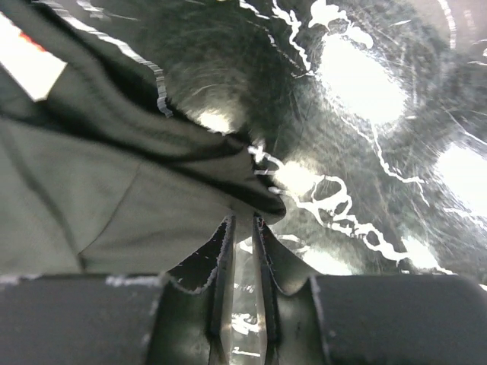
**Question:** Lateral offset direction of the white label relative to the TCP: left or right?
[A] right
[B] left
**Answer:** B

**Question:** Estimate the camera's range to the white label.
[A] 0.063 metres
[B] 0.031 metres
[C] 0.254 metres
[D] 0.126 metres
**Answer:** D

